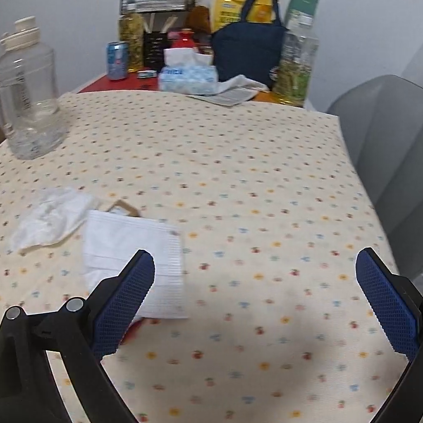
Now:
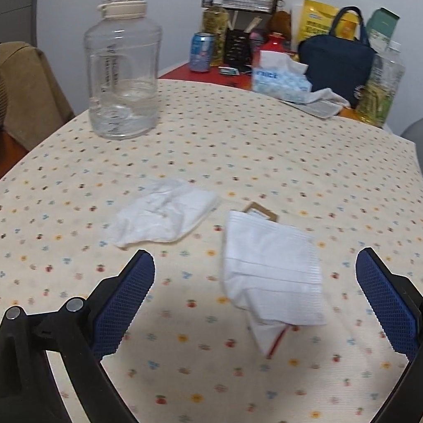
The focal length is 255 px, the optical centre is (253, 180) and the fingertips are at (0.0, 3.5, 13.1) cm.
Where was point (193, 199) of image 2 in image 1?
[76, 204]
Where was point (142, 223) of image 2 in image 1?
[31, 230]
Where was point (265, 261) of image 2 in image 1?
[118, 254]
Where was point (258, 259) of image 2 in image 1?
[111, 252]
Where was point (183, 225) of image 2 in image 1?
[65, 229]
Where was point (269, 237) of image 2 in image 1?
[124, 231]
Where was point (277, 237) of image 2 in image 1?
[132, 231]
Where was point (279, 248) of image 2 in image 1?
[135, 241]
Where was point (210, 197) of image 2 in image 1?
[88, 200]
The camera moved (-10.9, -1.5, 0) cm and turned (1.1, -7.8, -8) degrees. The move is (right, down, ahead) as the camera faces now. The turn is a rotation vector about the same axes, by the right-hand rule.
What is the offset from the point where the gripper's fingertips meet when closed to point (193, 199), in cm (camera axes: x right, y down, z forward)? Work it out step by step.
In image 1: (76, 204)
Lens distortion: too large to triangulate
Estimated depth ~ 26.9 cm
Right of the camera ~ -6.5 cm
Down from the camera ~ 2.0 cm
Offset = (right, down, depth) - fingertips = (-6.5, 2.0, 26.9) - (0.0, 3.5, 13.1) = (-6.5, -1.5, 13.8) cm
Between the fingers? no
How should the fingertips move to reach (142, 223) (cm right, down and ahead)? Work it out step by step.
In image 1: (31, 230)
Lens distortion: too large to triangulate
Estimated depth ~ 22.2 cm
Right of the camera ~ -10.5 cm
Down from the camera ~ 4.0 cm
Offset = (right, down, depth) - fingertips = (-10.5, 4.0, 22.2) - (0.0, 3.5, 13.1) = (-10.5, 0.5, 9.1) cm
Between the fingers? no
